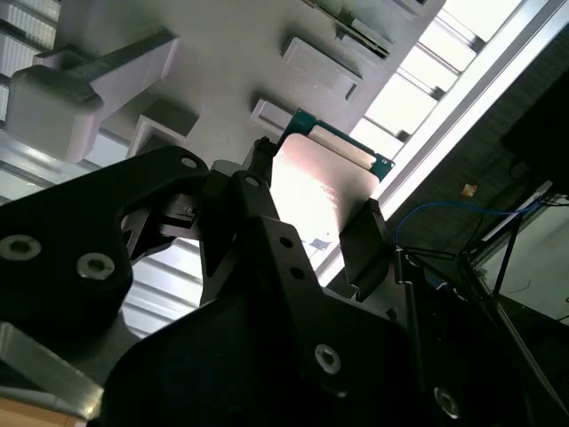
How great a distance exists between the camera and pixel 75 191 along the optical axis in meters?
0.081

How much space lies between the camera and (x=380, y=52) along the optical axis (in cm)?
22.0

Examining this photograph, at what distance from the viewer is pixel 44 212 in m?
0.072

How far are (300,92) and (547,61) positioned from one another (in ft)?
3.654

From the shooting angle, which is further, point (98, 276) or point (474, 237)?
point (474, 237)

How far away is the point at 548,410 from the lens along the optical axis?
0.262 feet

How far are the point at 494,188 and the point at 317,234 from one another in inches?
51.26

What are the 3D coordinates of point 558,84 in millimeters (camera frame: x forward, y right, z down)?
(1037, 820, -378)

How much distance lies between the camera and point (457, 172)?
120.6 centimetres

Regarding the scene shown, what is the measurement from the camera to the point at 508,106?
1.077m

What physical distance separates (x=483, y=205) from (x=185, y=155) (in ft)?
4.560

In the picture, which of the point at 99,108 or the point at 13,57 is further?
the point at 13,57

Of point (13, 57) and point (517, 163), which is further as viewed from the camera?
point (517, 163)

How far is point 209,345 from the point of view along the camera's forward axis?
6.5 cm

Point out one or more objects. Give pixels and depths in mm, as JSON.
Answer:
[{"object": "cpu", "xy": [324, 178], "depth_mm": 148}]

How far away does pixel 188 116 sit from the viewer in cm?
26.5

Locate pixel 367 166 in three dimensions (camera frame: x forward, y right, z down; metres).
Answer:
(0.151, 0.036, -0.019)

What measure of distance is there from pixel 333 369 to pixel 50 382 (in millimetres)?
49
